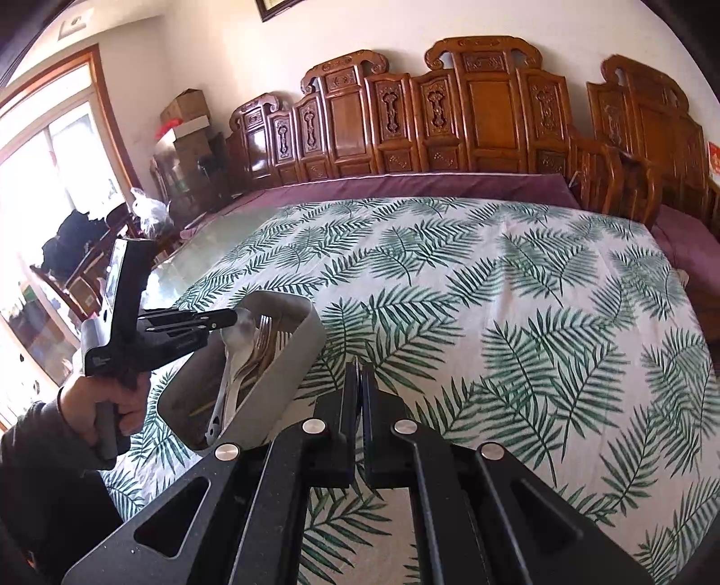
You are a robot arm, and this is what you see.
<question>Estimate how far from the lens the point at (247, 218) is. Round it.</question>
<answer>32 inches.</answer>
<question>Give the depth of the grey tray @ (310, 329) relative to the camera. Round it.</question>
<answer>11 inches.</answer>
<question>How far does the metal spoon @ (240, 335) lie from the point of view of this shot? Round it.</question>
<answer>12 inches.</answer>
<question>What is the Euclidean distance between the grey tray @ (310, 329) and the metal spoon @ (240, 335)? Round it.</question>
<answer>4 inches.</answer>
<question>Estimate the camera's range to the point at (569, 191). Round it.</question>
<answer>27 inches.</answer>
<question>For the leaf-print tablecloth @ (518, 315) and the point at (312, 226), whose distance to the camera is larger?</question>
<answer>The point at (312, 226).</answer>
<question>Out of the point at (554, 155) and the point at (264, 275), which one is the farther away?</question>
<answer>The point at (554, 155).</answer>
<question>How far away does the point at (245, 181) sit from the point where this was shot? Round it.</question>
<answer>67 inches.</answer>
